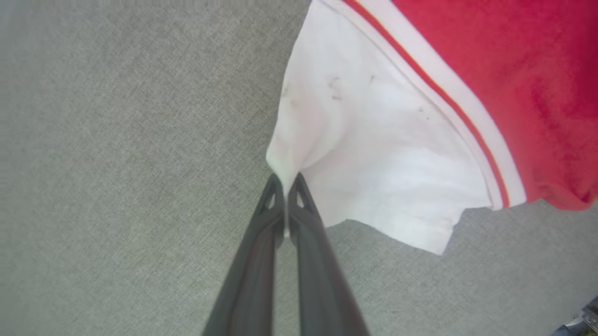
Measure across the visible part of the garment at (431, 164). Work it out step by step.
Physical span ≈ 13.2 cm
Endpoints: (411, 245), (468, 25)
Apparent span = √((468 − 411)² + (245 − 25)²) = 227 px
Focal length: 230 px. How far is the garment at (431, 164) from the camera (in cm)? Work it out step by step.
Distance = focal length × physical span ÷ apparent span = 230 × 13.2 ÷ 227 = 13.4 cm
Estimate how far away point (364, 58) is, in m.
0.128
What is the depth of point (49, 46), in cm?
15.0
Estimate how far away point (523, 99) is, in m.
0.125
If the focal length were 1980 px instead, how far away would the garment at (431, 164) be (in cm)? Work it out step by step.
Distance = focal length × physical span ÷ apparent span = 1980 × 13.2 ÷ 227 = 115.1 cm
